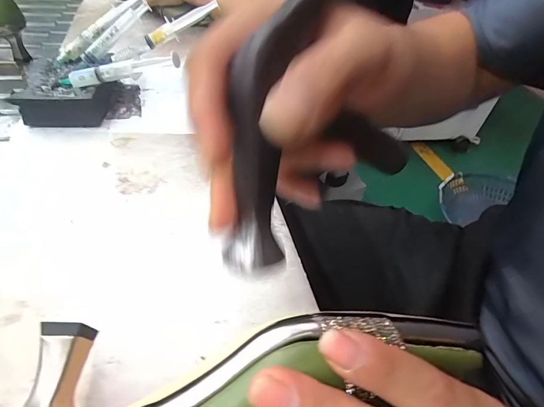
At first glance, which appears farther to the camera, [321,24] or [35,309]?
[35,309]

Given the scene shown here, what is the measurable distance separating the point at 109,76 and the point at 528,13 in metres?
0.38

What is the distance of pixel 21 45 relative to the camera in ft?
1.77

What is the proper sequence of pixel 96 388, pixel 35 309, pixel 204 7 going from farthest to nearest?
pixel 204 7
pixel 35 309
pixel 96 388

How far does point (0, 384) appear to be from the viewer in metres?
0.18

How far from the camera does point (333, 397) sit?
0.413 feet

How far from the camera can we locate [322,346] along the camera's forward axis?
5.18 inches

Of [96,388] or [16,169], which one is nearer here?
[96,388]

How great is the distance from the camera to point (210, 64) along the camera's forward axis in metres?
0.14

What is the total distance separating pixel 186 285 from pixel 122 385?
0.07m

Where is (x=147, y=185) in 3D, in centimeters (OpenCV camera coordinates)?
(-11.5, -1.7, 30.6)

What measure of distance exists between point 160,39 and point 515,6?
34.1 cm

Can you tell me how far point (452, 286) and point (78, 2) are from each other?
105.8cm

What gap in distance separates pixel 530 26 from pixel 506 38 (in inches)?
0.74

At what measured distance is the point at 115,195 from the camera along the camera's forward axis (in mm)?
294

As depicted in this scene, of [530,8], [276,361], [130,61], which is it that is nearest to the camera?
[276,361]

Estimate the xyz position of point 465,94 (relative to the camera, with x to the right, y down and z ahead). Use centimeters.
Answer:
(19.5, -11.1, 35.0)

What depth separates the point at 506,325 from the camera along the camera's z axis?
276 millimetres

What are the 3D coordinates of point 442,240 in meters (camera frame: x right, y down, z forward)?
(0.208, 0.045, 0.429)

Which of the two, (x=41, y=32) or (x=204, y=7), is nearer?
(x=204, y=7)

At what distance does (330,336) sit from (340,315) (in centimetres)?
2.0

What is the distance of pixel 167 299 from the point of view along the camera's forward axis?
0.24m

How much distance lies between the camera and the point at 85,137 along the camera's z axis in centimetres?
34.8
